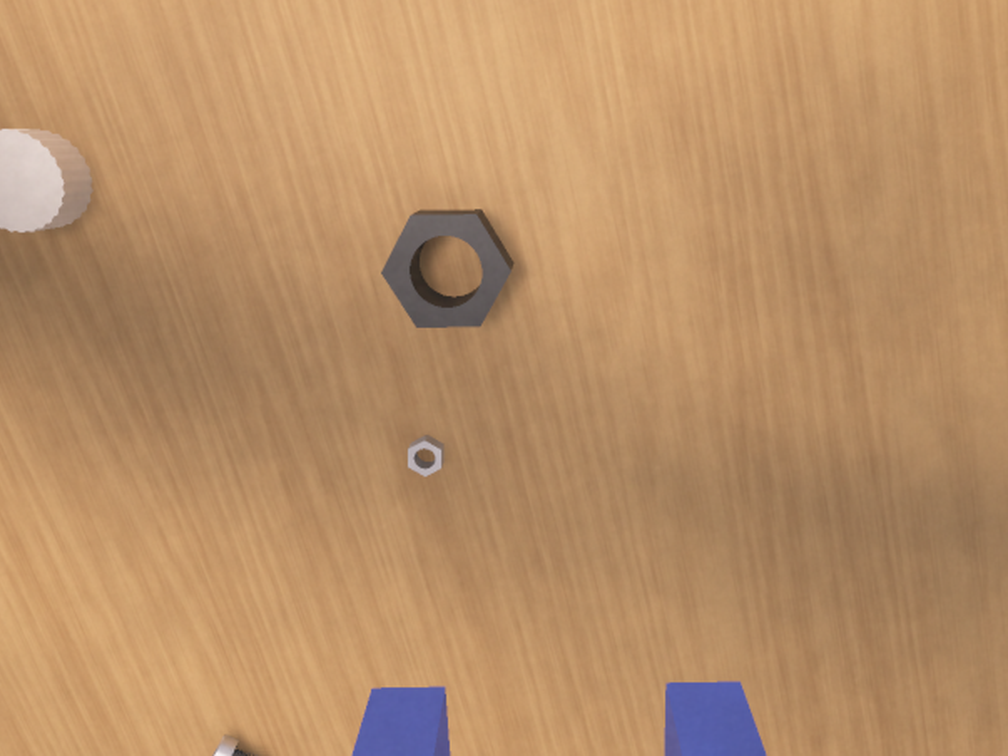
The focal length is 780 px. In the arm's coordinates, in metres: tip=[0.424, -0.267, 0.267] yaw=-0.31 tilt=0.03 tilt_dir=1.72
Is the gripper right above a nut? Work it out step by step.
Nut: pixel (425, 296)
Spot straight below the gripper: (553, 360)
Gap right in the image ≈ -0.044 m
Gap up in the image ≈ 0.029 m
Image right, in the arm's axes = (cos(yaw), sin(yaw)) = (cos(-0.31), sin(-0.31)) = (0.952, -0.305)
Image up, in the arm's axes = (-sin(yaw), cos(yaw)) = (0.305, 0.952)
Move = gap right × image right + gap up × image up = -0.044 × (0.952, -0.305) + 0.029 × (0.305, 0.952) = (-0.033, 0.041) m
New position = tip + move = (0.424, -0.267) + (-0.033, 0.041) = (0.391, -0.226) m
Distance to move = √((-0.033)² + 0.041²) = 0.053 m
Lined up (within 0.02 m)? 0.053 ≥ 0.02, so no
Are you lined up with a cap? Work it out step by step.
Cap: pixel (39, 181)
Spot straight below the gripper: (553, 360)
Gap right in the image ≈ -0.171 m
Gap up in the image ≈ 0.072 m
Image right, in the arm's axes = (cos(yaw), sin(yaw)) = (cos(-0.31), sin(-0.31)) = (0.952, -0.305)
Image up, in the arm's axes = (-sin(yaw), cos(yaw)) = (0.305, 0.952)
Move = gap right × image right + gap up × image up = -0.171 × (0.952, -0.305) + 0.072 × (0.305, 0.952) = (-0.141, 0.121) m
New position = tip + move = (0.424, -0.267) + (-0.141, 0.121) = (0.283, -0.146) m
Distance to move = √((-0.141)² + 0.121²) = 0.186 m
Lined up (within 0.02 m)? 0.186 ≥ 0.02, so no
